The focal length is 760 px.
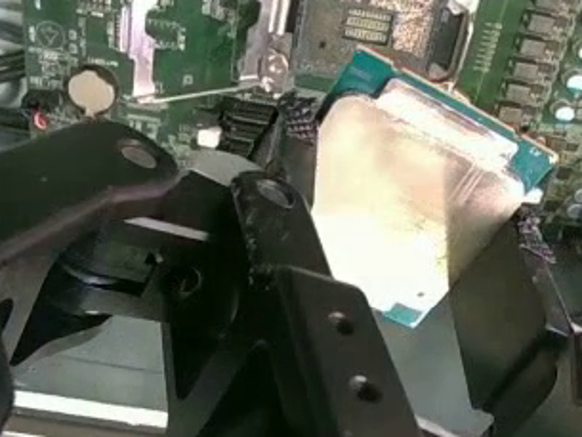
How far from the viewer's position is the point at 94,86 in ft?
1.109

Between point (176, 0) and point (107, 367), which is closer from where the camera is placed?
point (107, 367)

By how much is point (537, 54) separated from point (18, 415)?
0.239 m

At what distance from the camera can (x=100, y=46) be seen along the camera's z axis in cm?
33.4

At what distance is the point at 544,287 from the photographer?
126 millimetres

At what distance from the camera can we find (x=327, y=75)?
0.327 m

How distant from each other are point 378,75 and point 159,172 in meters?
0.059

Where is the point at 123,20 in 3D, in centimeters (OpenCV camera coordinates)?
(-7.0, -8.3, 32.5)

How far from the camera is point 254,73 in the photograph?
32.9 cm

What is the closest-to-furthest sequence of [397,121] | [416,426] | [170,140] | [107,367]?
[416,426] → [397,121] → [107,367] → [170,140]

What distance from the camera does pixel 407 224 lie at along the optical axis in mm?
142

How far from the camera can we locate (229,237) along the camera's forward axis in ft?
0.352

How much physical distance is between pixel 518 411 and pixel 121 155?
0.068 meters

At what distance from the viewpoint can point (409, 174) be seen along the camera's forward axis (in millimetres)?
139

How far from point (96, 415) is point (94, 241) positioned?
156mm

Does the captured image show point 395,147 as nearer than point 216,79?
Yes

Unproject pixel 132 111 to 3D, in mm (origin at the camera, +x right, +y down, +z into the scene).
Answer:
(-71, -48, 349)
